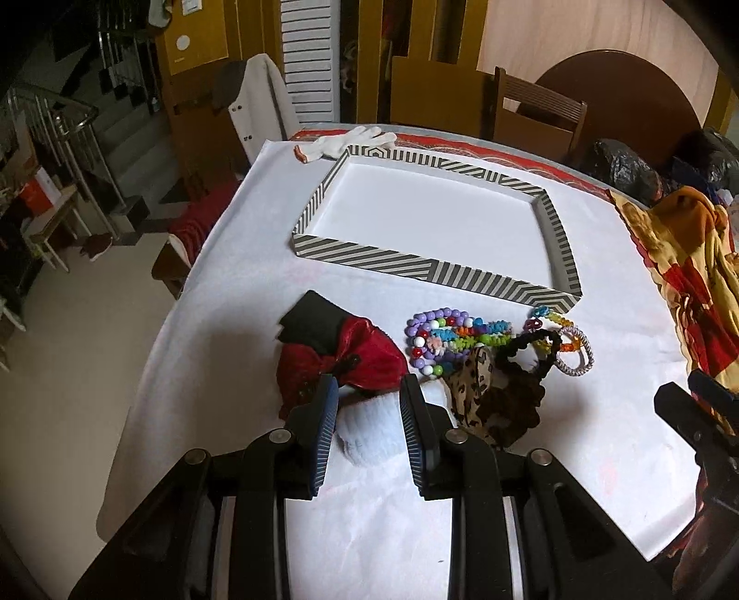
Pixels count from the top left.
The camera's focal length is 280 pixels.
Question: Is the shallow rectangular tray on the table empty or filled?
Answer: The tray is empty.

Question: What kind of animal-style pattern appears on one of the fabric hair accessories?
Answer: Leopard print

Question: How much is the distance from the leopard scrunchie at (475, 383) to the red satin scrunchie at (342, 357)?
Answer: approx. 103 mm

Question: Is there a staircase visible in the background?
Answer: Yes, on the left side.

